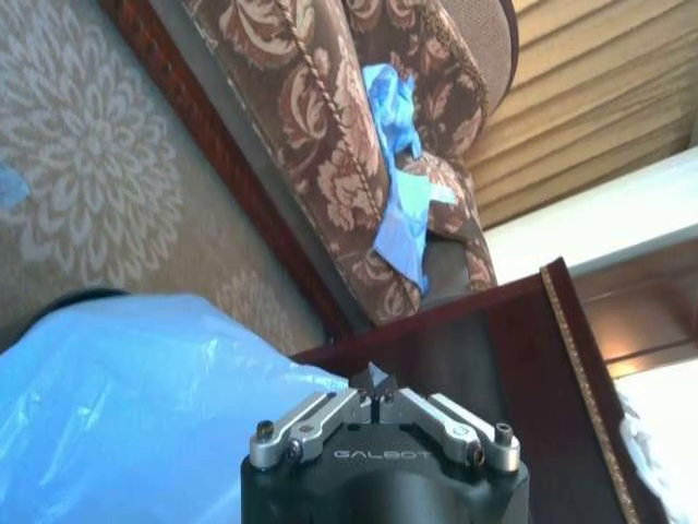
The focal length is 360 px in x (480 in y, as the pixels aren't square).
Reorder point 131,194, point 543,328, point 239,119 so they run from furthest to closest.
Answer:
1. point 239,119
2. point 131,194
3. point 543,328

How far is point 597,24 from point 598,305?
1.389 metres

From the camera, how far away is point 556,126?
2690mm

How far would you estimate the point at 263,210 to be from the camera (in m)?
1.019

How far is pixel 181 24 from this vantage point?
0.730 meters

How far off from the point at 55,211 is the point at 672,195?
320.0 cm

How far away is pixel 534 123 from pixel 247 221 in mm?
2395

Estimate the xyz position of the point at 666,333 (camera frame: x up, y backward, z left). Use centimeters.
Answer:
(-36.7, -255.0, -225.1)

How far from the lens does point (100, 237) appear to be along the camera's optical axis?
2.257 feet

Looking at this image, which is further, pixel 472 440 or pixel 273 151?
pixel 273 151

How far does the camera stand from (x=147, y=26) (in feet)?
2.402

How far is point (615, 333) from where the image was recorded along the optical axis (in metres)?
2.607

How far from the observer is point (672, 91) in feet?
8.357

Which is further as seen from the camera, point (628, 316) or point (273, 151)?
point (628, 316)

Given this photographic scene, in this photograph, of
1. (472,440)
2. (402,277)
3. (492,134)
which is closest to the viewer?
(472,440)

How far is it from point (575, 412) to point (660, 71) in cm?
280.8

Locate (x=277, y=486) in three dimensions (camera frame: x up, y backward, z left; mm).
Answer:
(-55, -118, 25)

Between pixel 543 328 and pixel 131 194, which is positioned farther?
pixel 131 194

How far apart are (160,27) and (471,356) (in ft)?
2.670

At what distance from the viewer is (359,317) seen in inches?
53.97

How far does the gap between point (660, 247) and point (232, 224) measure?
2.595 m

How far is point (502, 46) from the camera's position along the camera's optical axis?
175.6 centimetres

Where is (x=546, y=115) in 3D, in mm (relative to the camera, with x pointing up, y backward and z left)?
(833, -2621, -1425)
